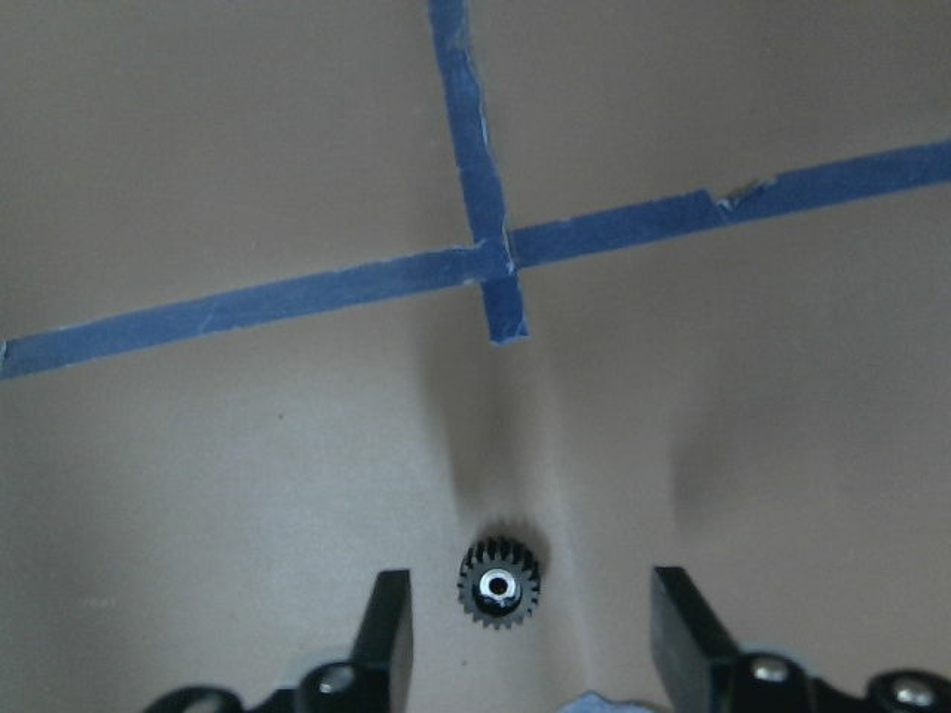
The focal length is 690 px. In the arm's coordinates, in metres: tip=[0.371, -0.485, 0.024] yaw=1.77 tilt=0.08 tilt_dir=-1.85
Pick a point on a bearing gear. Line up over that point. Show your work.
Bearing gear: at (497, 587)
Where the gripper would land: (529, 571)
Offset right in the image ≈ -0.009 m
Offset up in the image ≈ -0.004 m
Image right, in the arm's axes = (cos(yaw), sin(yaw)) = (cos(1.77), sin(1.77)) = (-0.198, 0.980)
Image up, in the arm's axes = (-sin(yaw), cos(yaw)) = (-0.980, -0.198)
Move = offset right * image right + offset up * image up = -0.009 * (-0.198, 0.980) + (-0.004) * (-0.980, -0.198) = (0.006, -0.008) m
Goal = tip + move = (0.371, -0.485) + (0.006, -0.008) = (0.377, -0.493) m
Distance to move = sqrt(0.006^2 + (-0.008)^2) = 0.010 m
Lined up before the move (within 0.02 m)? 0.010 < 0.02, so yes
